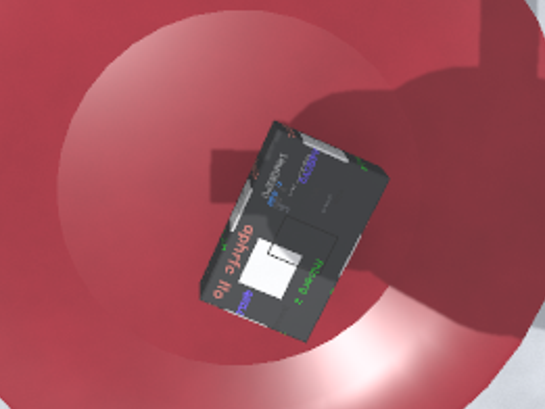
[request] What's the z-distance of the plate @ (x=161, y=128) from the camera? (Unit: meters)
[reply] 0.375 meters
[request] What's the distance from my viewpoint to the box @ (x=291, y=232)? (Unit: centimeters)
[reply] 36.7 centimeters
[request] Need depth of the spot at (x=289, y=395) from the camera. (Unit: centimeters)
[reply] 40.3 centimeters
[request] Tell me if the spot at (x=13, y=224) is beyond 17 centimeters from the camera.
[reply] yes
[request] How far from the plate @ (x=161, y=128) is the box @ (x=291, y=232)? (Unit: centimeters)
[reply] 6.4 centimeters
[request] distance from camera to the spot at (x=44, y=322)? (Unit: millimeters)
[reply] 384 millimeters
